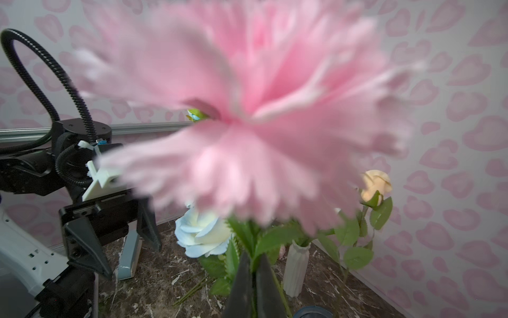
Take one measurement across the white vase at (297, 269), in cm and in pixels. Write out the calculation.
Physical span: about 5.9 cm
Edge pixels: (285, 267), (305, 271)
Span in the image = sqrt((305 - 285)^2 + (271 - 267)^2) = 20 px
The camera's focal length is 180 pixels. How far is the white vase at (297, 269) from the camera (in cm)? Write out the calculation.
Depth = focal length * physical span / span in the image = 180 * 5.9 / 20 = 53.1 cm
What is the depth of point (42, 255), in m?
0.39
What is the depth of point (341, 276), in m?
0.63
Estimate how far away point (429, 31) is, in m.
0.44
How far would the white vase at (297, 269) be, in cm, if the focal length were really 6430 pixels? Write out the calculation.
Depth = focal length * physical span / span in the image = 6430 * 5.9 / 20 = 1896.8 cm
